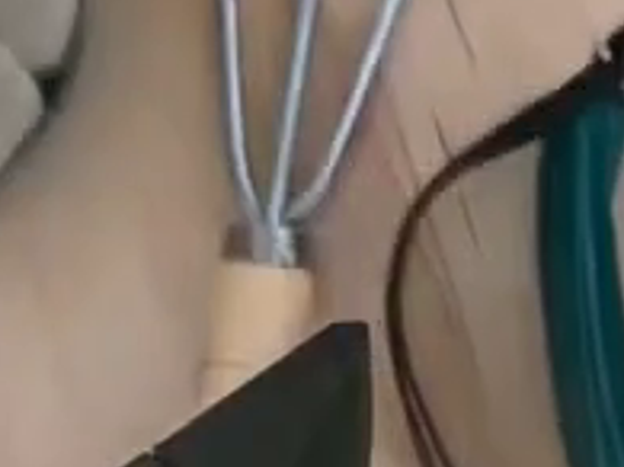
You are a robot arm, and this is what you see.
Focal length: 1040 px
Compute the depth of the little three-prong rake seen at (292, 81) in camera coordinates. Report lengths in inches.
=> 7.3in
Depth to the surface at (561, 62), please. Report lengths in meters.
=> 0.180m
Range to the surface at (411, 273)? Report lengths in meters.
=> 0.181m
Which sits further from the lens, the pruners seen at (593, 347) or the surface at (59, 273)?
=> the surface at (59, 273)
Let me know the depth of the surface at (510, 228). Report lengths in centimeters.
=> 17.9cm
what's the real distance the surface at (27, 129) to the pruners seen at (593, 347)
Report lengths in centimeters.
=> 10.2cm
